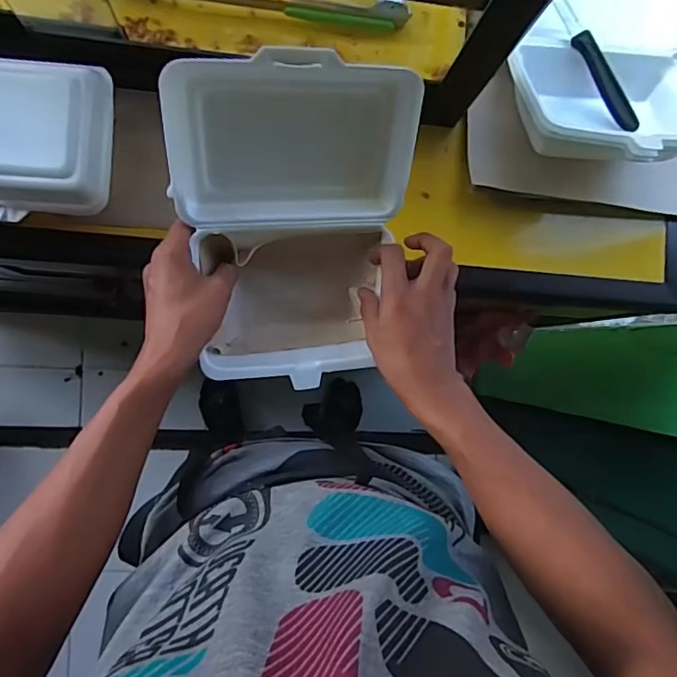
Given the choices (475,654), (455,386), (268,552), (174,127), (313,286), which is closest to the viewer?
(475,654)

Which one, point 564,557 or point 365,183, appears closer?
point 564,557

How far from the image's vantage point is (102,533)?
1.237ft

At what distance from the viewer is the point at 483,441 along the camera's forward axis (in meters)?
0.416

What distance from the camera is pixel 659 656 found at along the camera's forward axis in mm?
310

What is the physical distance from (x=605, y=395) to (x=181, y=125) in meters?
0.767

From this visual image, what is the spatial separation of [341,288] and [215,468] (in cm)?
20.1

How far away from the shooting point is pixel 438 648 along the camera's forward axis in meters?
0.247

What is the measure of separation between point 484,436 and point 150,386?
25.8 centimetres

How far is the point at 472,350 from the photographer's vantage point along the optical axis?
707 mm

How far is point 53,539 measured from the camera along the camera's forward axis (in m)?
0.344

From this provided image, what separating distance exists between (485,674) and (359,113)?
0.393 m

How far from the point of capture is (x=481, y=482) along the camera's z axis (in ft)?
1.341

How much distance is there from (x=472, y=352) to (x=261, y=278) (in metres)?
0.340

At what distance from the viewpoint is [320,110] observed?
17.16 inches

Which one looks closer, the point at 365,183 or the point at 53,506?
the point at 53,506

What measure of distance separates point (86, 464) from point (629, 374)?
0.762 m

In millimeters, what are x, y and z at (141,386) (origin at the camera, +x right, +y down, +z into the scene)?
(-145, 36, 392)

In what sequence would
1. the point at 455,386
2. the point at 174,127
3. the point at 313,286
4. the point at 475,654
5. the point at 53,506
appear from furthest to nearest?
the point at 313,286, the point at 455,386, the point at 174,127, the point at 53,506, the point at 475,654

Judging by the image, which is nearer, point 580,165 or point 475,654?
point 475,654

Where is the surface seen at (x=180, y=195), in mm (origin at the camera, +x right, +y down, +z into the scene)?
(-126, -114, 425)

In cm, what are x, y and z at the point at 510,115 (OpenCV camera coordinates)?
(16.5, -21.4, 51.2)

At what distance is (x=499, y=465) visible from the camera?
405mm
